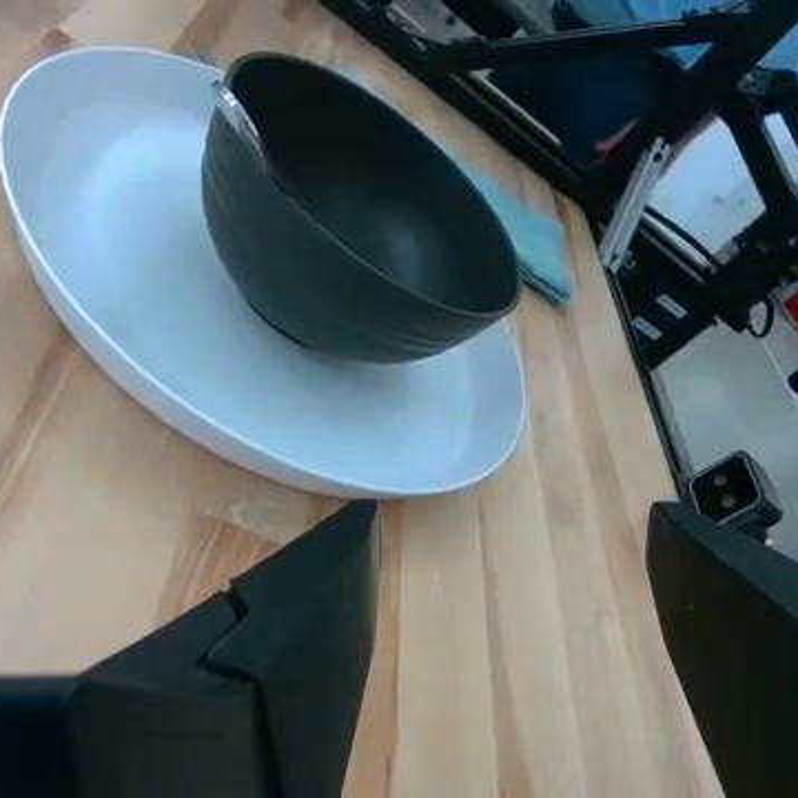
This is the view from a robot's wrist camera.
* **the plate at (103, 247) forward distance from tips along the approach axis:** 14 centimetres
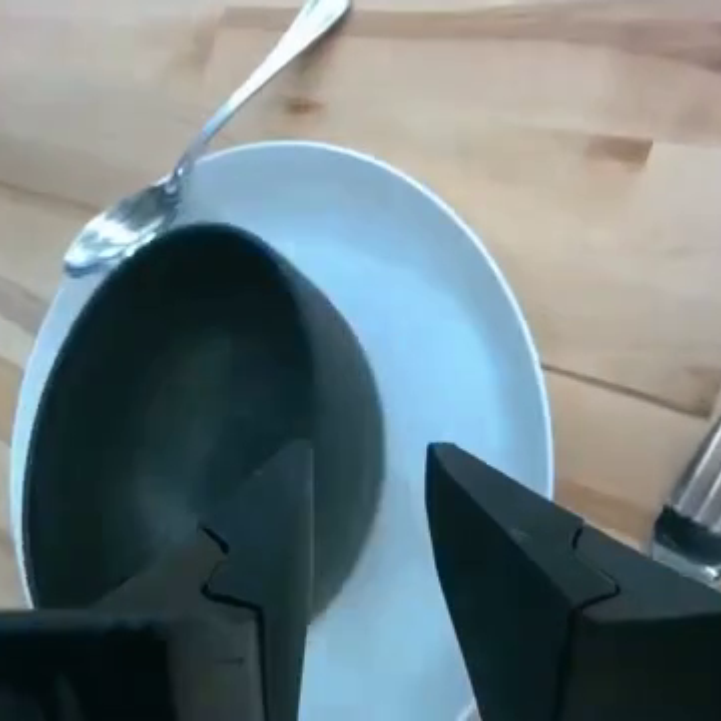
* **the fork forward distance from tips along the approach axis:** 8 centimetres
